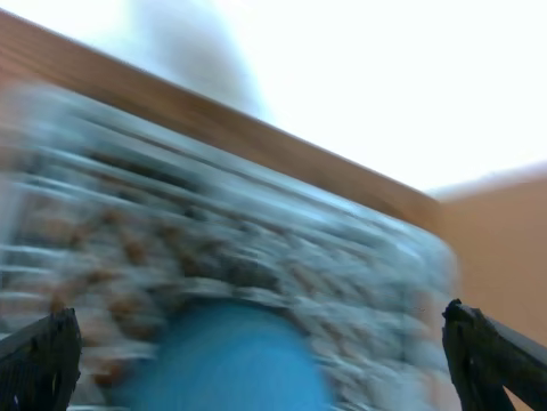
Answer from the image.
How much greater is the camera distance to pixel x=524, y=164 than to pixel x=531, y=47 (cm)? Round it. 21 centimetres
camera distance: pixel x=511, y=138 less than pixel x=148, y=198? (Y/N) N
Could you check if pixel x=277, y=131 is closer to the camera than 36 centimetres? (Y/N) N
